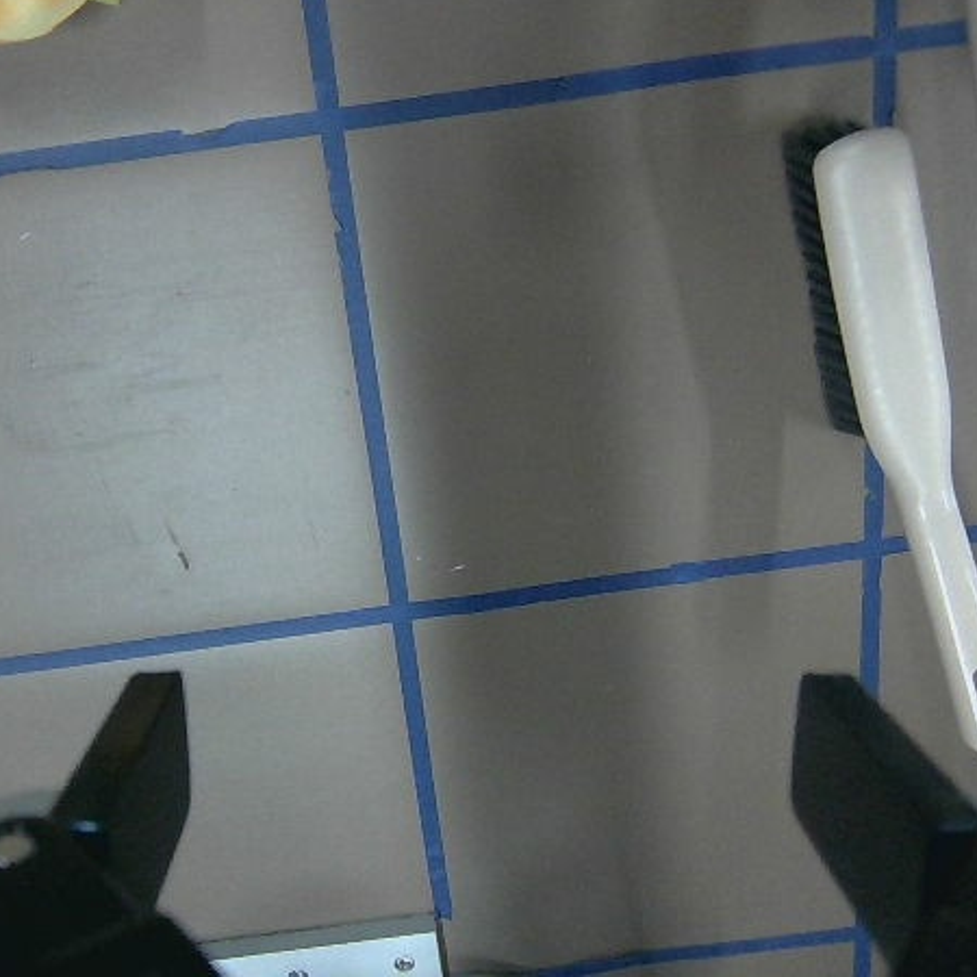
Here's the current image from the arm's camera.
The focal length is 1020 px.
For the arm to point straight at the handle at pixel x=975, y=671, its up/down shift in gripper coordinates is 11.3 centimetres down.
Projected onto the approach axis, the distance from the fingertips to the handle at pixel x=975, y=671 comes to 26.9 centimetres.
